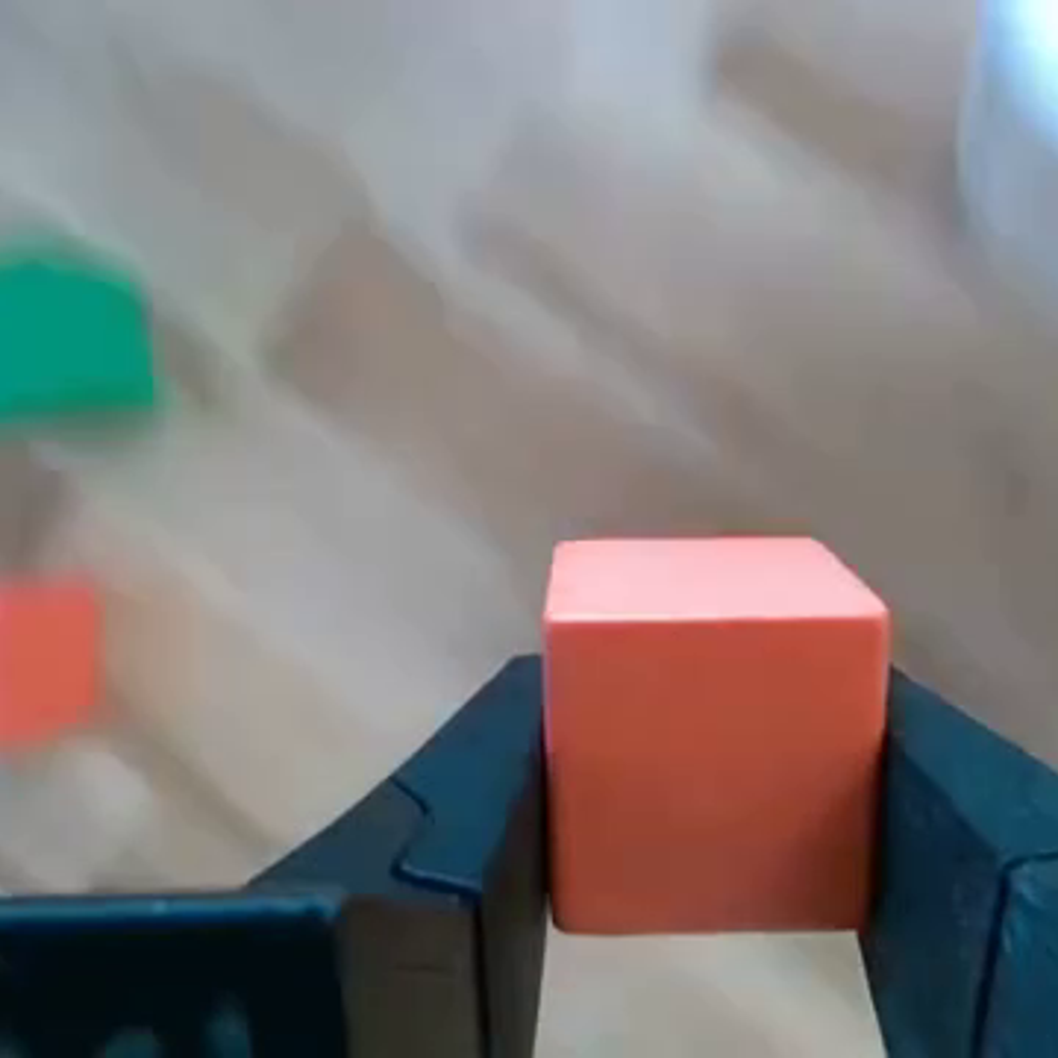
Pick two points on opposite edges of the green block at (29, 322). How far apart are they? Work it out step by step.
Real span ≈ 3.1 cm
Endpoints: (23, 247), (37, 417)
Apparent span = sqrt((37 - 23)^2 + (417 - 247)^2) = 171 px
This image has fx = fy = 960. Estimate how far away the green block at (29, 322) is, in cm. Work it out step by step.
Distance from the camera = focal length * real span / apparent span = 960 * 3.1 / 171 = 17.4 cm
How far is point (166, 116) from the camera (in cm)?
19.5
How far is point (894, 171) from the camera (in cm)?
16.8
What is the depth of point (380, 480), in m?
0.190
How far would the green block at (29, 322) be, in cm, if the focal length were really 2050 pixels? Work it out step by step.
Distance from the camera = focal length * real span / apparent span = 2050 * 3.1 / 171 = 37.2 cm
